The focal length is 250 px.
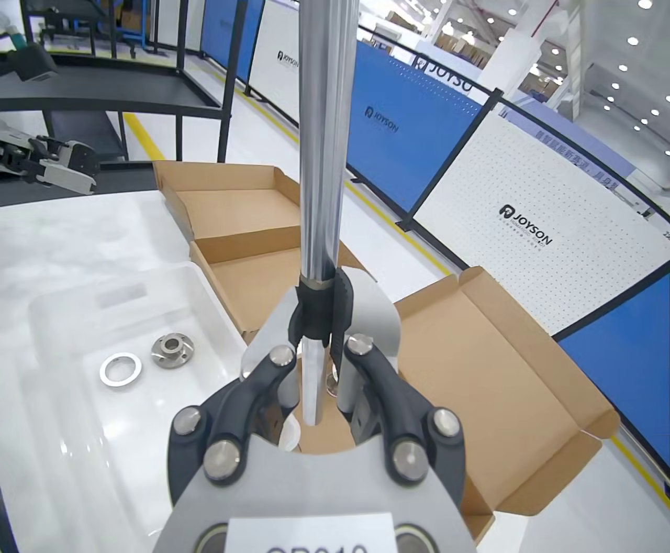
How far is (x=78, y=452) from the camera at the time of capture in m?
0.26

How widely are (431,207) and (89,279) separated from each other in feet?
7.07

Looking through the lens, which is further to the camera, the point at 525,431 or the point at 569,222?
the point at 569,222

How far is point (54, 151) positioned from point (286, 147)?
277.4 centimetres

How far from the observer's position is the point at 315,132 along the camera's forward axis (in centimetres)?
7.7

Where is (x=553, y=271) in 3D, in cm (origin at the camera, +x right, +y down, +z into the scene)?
(156.9, -3.3, 165.0)

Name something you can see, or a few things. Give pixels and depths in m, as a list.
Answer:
- metal rod [322,131]: 0.076 m
- steel shaft [324,157]: 0.081 m

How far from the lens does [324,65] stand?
0.07m

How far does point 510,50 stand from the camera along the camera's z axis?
98.59 inches

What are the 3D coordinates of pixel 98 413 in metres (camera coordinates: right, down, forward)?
(-0.274, 0.165, 0.291)

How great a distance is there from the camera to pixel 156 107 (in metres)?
0.70

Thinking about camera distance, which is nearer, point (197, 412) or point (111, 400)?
point (197, 412)

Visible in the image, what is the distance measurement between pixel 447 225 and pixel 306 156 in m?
2.18

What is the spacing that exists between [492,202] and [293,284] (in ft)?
6.05

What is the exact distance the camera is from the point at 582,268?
5.082 ft

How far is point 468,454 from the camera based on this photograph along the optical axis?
347mm

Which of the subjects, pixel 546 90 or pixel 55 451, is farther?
pixel 546 90

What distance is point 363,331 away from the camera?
9.3cm
